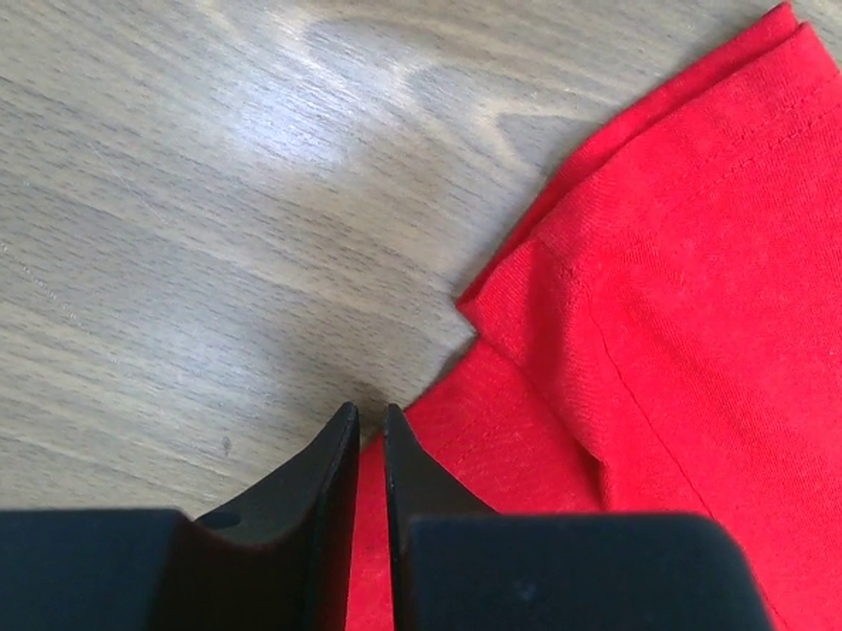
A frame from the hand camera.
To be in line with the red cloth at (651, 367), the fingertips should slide 77 mm right.
